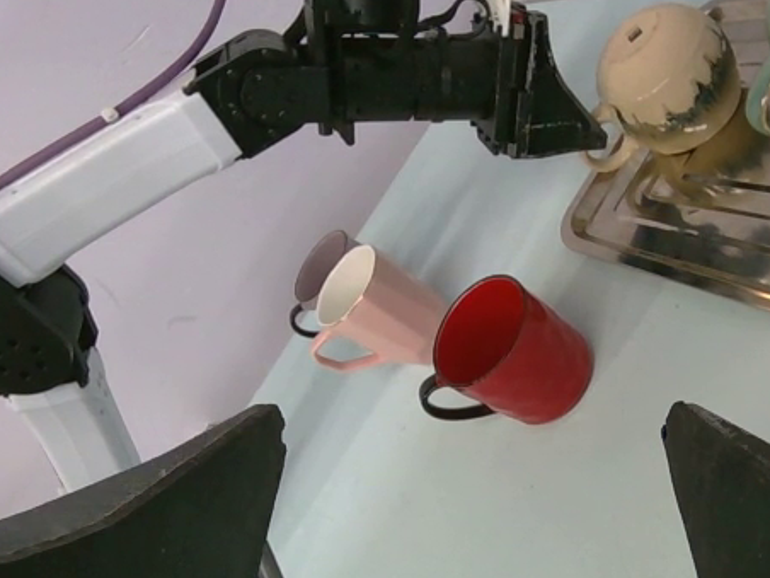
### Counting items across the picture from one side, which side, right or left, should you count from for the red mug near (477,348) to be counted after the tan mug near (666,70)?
Right

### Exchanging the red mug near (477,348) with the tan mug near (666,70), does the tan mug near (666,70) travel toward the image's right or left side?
Left

